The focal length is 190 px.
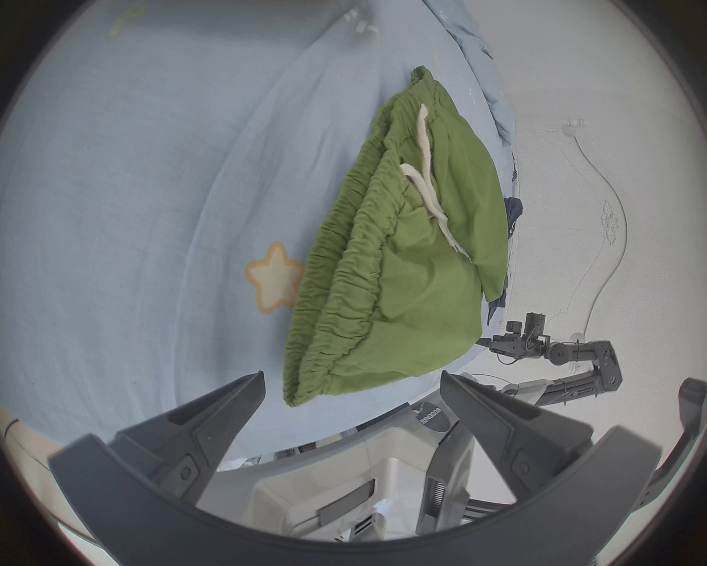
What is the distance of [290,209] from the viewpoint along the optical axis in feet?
0.337

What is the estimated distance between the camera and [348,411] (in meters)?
0.165

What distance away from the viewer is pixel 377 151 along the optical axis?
0.392ft

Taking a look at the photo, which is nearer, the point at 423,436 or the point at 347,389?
the point at 347,389

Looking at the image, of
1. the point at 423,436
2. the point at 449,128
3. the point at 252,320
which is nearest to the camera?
the point at 252,320

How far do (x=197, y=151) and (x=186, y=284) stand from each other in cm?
6.4

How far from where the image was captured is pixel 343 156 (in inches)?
4.69

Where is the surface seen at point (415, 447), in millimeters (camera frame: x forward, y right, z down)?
(205, 86, 226)

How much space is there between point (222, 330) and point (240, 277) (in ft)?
0.097

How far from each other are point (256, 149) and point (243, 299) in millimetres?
81

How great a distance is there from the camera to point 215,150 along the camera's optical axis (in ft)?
0.226

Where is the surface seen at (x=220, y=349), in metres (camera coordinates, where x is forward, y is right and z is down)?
(0.087, -0.071, 0.036)

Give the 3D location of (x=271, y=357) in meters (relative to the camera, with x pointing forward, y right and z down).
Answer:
(0.108, -0.050, 0.045)

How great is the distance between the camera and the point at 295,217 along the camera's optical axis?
0.106 meters

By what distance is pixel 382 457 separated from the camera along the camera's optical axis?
0.190 meters

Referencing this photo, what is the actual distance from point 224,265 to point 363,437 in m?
0.235

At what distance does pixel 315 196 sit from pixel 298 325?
7.8 centimetres

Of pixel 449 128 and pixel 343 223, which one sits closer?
pixel 343 223

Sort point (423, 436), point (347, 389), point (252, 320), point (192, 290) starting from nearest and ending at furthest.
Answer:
point (192, 290), point (252, 320), point (347, 389), point (423, 436)

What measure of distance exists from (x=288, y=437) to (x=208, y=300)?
0.124 m

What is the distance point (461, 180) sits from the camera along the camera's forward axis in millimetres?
160

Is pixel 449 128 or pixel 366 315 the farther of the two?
pixel 449 128

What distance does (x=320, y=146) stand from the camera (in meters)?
0.107
